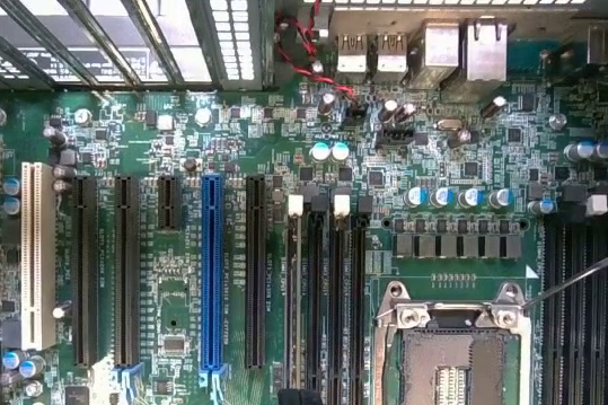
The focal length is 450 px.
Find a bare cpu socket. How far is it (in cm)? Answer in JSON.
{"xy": [452, 376], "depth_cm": 21.3}
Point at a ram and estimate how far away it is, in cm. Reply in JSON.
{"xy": [294, 296], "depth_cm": 21.4}
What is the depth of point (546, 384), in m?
0.215
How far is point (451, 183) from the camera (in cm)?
21.3
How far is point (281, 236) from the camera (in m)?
0.215
